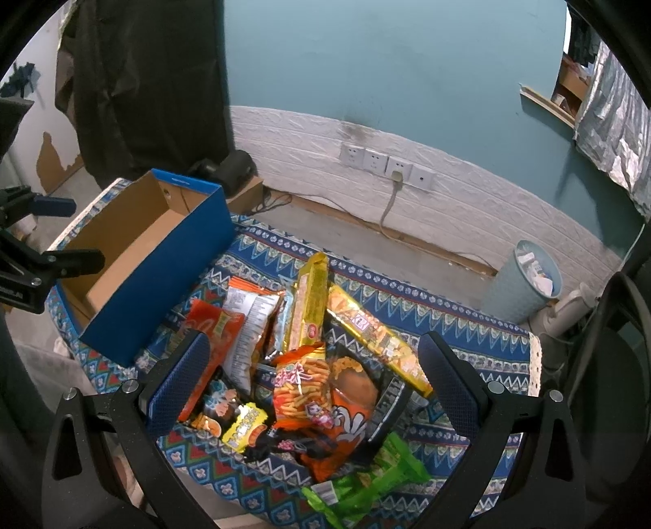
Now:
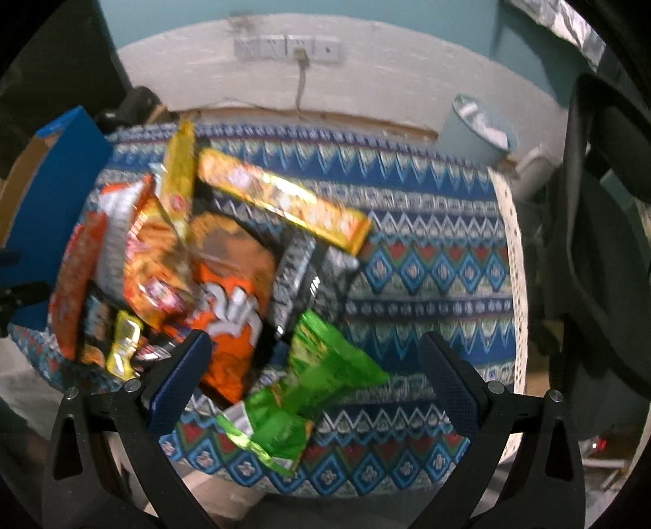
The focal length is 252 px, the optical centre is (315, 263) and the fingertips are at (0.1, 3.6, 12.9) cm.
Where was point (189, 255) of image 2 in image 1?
[330, 385]
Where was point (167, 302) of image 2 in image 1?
[320, 418]
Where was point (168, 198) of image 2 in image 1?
[306, 325]
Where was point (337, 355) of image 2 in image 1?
[405, 461]
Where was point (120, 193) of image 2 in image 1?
[257, 299]
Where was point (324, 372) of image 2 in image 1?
[399, 470]
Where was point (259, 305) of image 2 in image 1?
[367, 425]
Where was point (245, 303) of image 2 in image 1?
[362, 424]
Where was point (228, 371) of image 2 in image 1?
[334, 462]
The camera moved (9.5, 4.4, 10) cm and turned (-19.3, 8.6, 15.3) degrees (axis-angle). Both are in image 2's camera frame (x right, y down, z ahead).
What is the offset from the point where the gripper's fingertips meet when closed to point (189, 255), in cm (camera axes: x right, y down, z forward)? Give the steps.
Match in image 1: (330, 385)
Lens distortion: too large to triangulate
Depth by eye ~ 17.3 cm
Right of the camera ~ -9.5 cm
Down from the camera ~ -0.6 cm
Offset = (right, down, depth) - fingertips = (-9.5, -0.6, 17.3) - (0.1, 3.6, 12.9) = (-9.6, -4.2, 4.4) cm
Between the fingers? no
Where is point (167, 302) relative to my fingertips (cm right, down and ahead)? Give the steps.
Match in image 1: (320, 418)
Lens distortion: too large to triangulate
Depth by eye ~ 13.7 cm
Right of the camera ~ -9.2 cm
Down from the camera ~ 2.4 cm
Offset = (right, down, depth) - fingertips = (-9.2, 2.4, 13.7) - (0.1, 3.6, 12.9) = (-9.3, -1.2, 0.8) cm
Between the fingers? no
